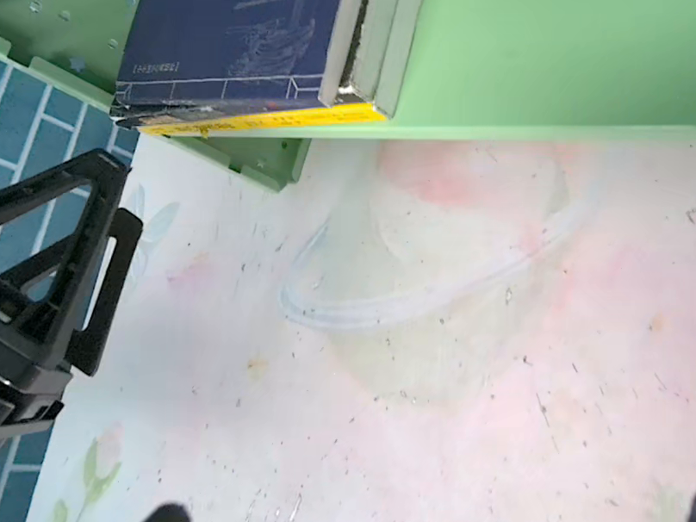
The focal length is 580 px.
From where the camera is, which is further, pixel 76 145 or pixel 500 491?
pixel 76 145

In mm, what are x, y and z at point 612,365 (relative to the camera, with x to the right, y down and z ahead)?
(137, 50, 292)

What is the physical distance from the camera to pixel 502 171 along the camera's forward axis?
1.198ft

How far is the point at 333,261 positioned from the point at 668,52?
298 millimetres

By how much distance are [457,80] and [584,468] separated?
18.9cm

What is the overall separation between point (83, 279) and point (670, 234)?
26.9 cm

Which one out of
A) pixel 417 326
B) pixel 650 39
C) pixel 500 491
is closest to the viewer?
pixel 650 39

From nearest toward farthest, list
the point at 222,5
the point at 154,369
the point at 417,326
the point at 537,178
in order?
the point at 222,5 → the point at 537,178 → the point at 417,326 → the point at 154,369

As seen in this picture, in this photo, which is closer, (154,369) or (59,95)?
(154,369)

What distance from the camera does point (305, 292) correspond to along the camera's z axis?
1.500 feet

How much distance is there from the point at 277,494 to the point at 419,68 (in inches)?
11.48

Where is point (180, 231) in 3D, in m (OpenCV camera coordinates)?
(-0.158, -0.030, 0.599)

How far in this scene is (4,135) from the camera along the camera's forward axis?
26.44 inches

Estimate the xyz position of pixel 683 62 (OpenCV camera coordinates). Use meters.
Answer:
(0.112, -0.061, 0.175)

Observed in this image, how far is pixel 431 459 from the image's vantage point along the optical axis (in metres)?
0.349

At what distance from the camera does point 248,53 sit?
0.266 meters

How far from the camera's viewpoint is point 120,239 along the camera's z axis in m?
0.276

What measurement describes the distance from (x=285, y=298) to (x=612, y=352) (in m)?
0.254

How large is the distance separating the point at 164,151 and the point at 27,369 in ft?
1.601

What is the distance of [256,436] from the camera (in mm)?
451

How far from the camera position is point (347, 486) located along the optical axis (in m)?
0.383

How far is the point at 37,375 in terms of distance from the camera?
212 mm
